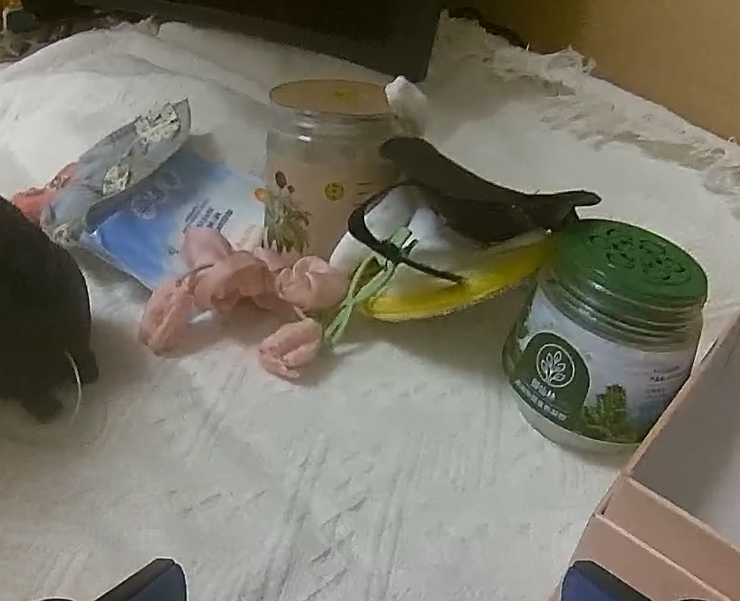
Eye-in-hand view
1. How far off is the tan lid at pixel (331,96) from whoever took this picture? Answer in a sentence.
From where the picture was taken, the tan lid at pixel (331,96) is about 33.1 cm away.
2. For my depth test, please say which of the blue packet at pixel (178,216) and the cloth at pixel (319,505) is the farther object. Answer in a sentence.
Of the blue packet at pixel (178,216) and the cloth at pixel (319,505), the more distant from the viewpoint is the blue packet.
3. Say the depth of the toy at pixel (10,293). Answer in a sentence.
From the lens, the toy at pixel (10,293) is about 24.2 cm away.
4. Work out how far the cloth at pixel (319,505) is from the blue packet at pixel (178,216). Answer in a sentence.
The distance from the cloth at pixel (319,505) to the blue packet at pixel (178,216) is 19.7 cm.
5. how far away is the green-lidded jar at pixel (613,348) from the camera in this shot
Answer in a sentence.
The camera sees the green-lidded jar at pixel (613,348) at a depth of 24.4 cm.
6. distance camera the point at (179,393)
Answer in a sentence.
The point at (179,393) appears at a camera distance of 27.2 cm.
7. Which of these two is further from the camera: the point at (107,411), the point at (113,512)? Answer in a sentence.
Looking at the point at (107,411) and the point at (113,512), the one further back is the point at (107,411).
8. Depth order question: does the point at (23,483) come after the point at (240,436) going away from the camera? True or false?
False
